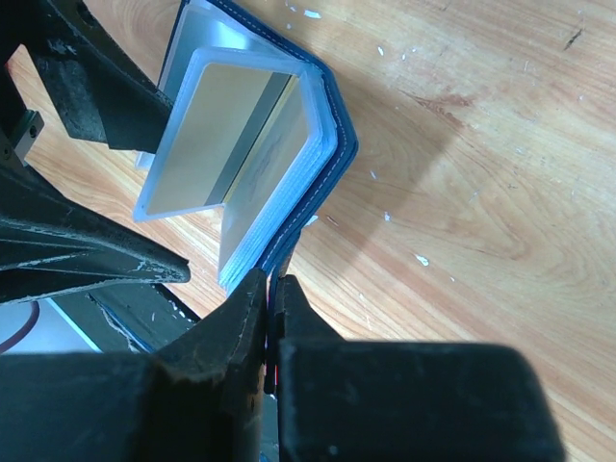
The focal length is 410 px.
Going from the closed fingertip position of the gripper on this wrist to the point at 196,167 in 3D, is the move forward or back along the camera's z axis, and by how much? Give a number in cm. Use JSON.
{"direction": "forward", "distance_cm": 4.4}

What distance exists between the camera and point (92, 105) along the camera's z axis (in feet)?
0.59

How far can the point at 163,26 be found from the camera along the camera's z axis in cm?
23.5

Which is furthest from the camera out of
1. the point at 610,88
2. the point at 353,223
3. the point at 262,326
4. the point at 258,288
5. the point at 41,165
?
the point at 41,165

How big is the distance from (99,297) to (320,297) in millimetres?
228

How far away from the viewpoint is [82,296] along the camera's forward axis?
37.0 centimetres

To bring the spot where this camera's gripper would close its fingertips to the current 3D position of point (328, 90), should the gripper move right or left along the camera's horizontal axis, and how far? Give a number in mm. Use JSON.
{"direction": "right", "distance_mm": 21}

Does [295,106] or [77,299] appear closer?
[295,106]

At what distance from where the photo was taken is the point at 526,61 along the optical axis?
0.507 ft

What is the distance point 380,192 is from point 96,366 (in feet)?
0.58

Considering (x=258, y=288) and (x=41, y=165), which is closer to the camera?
(x=258, y=288)

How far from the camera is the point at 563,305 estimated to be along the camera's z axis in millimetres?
173

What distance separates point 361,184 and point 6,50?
15.7 cm

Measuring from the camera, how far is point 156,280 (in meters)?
0.17

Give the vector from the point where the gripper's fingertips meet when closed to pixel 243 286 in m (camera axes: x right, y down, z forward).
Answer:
(-0.006, -0.001, -0.026)

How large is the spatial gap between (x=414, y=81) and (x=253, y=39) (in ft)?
0.24

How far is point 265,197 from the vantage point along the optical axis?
165 mm

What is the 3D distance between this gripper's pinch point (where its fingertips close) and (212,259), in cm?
13.3

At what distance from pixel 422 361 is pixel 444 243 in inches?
6.50

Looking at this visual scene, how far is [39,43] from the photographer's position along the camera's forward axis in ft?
0.51

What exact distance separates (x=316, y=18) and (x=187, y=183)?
98 mm

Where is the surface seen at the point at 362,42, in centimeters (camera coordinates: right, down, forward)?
(2.4, -8.3, 18.2)

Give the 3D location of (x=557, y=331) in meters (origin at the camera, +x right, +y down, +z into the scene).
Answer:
(0.105, 0.042, 0.177)

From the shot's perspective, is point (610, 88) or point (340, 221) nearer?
point (610, 88)

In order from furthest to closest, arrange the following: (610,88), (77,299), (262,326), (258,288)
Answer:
(77,299) > (610,88) > (258,288) > (262,326)

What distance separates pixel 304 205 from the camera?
0.15m

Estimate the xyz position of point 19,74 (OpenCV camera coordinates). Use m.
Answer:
(-0.237, -0.129, 0.325)
